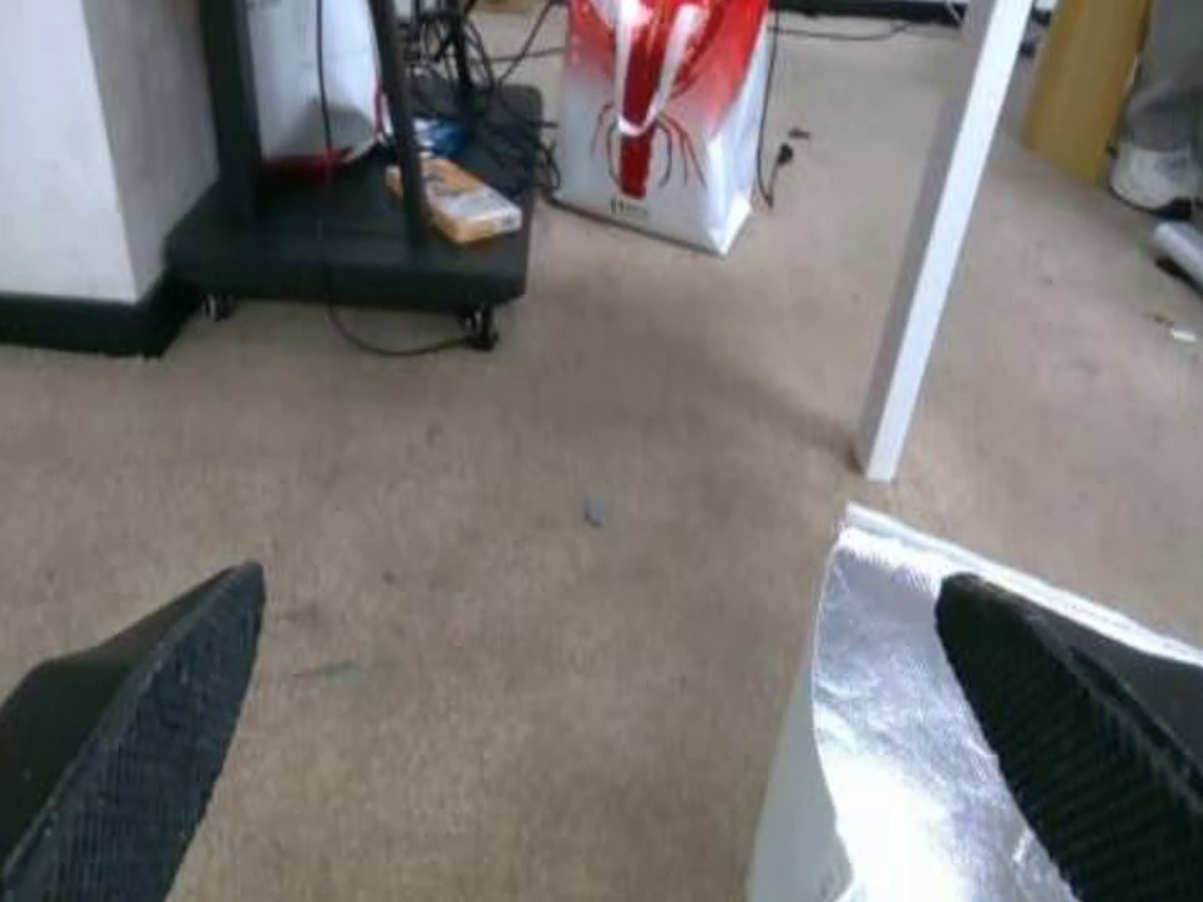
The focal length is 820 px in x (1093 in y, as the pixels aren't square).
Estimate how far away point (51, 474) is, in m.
0.773
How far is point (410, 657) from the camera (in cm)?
63.6
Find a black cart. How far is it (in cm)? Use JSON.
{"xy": [357, 229], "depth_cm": 99.4}
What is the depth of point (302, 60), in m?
0.976
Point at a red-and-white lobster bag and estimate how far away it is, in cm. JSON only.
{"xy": [660, 97], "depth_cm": 114.2}
